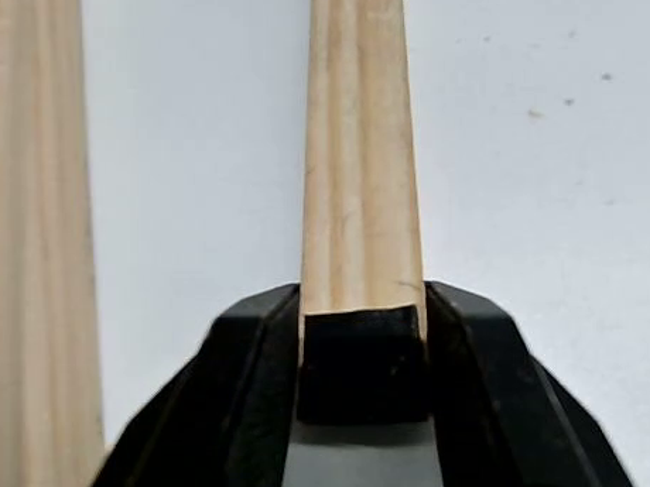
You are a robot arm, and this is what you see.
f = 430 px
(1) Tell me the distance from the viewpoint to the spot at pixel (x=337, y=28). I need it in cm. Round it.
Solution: 11 cm
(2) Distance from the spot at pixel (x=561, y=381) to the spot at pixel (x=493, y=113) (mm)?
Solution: 66 mm
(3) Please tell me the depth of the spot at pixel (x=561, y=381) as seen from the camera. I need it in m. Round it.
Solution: 0.08 m
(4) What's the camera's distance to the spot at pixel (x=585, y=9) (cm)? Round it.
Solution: 11 cm
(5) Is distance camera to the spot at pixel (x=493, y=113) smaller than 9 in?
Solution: Yep
